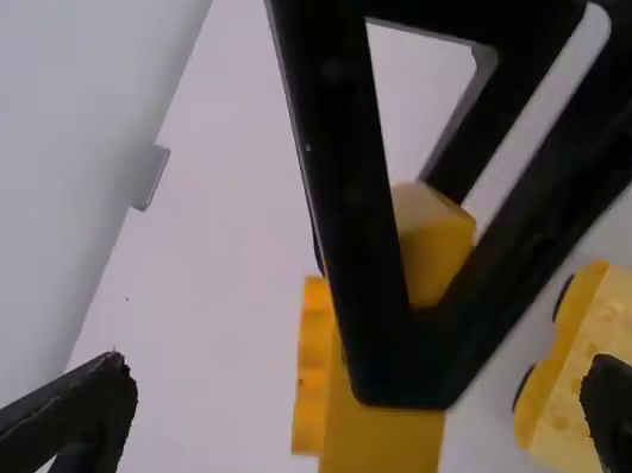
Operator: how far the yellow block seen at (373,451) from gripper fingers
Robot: Roughly 2.5 centimetres
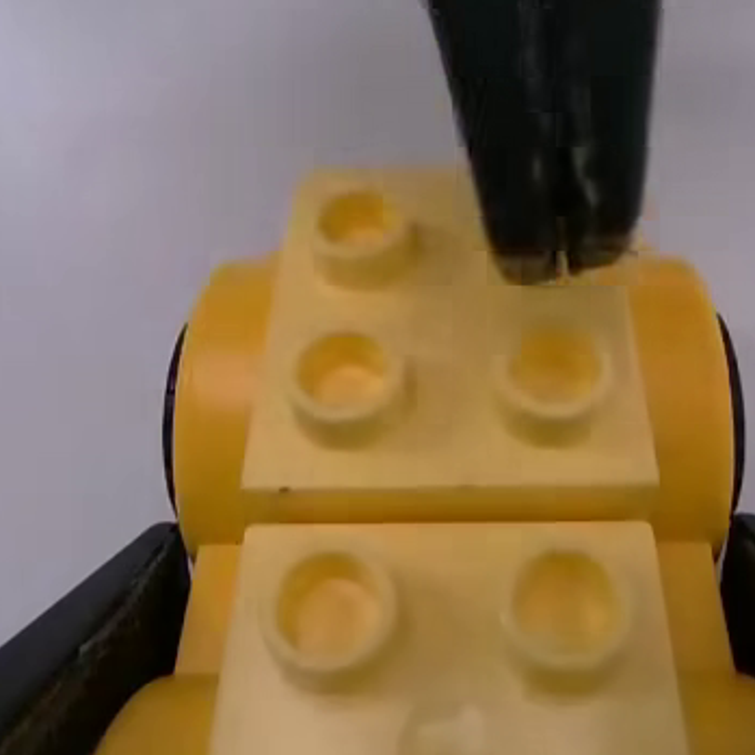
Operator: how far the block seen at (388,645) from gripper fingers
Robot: Roughly 3.7 centimetres
